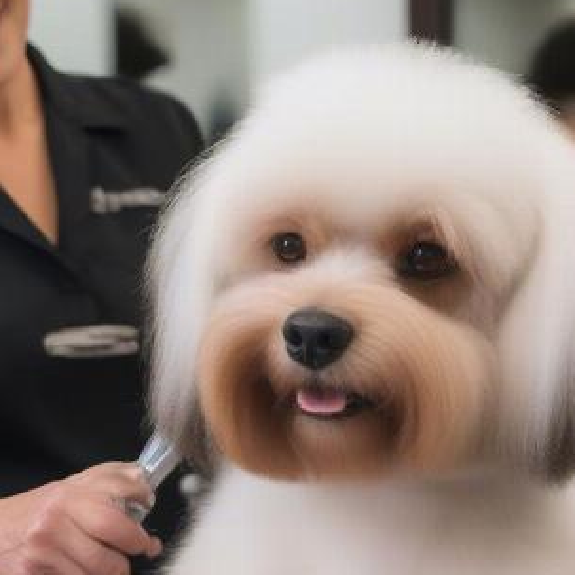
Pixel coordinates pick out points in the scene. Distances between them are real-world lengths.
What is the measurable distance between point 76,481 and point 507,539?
0.84ft

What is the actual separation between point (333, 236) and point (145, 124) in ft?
2.13

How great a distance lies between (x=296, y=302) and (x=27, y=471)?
0.54 m

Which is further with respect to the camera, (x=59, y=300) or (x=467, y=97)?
(x=59, y=300)

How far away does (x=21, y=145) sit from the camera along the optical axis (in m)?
1.49

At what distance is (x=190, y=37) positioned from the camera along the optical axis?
2.80 m

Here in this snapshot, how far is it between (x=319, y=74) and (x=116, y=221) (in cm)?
49

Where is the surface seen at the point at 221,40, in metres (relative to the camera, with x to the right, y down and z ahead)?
(-0.11, -0.41, 2.75)

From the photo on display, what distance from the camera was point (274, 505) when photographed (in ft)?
3.39

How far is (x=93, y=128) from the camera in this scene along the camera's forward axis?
1534 millimetres

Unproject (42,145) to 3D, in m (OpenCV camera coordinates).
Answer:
(-0.22, -0.13, 1.50)

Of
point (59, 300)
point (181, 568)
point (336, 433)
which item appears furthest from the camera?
point (59, 300)

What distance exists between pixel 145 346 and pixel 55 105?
1.30 ft

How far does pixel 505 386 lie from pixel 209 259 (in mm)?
200

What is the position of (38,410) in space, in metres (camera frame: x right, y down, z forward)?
(-0.21, 0.10, 1.37)

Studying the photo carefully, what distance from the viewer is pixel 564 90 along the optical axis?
7.81ft

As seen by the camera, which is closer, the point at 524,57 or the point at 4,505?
the point at 4,505

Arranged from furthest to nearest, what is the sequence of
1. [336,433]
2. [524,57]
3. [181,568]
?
[524,57], [181,568], [336,433]

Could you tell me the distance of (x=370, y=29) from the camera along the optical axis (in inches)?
102

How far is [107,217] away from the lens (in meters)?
1.48

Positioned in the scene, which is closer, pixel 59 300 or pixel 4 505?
pixel 4 505

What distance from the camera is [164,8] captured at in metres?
2.83

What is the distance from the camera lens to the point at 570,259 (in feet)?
3.14
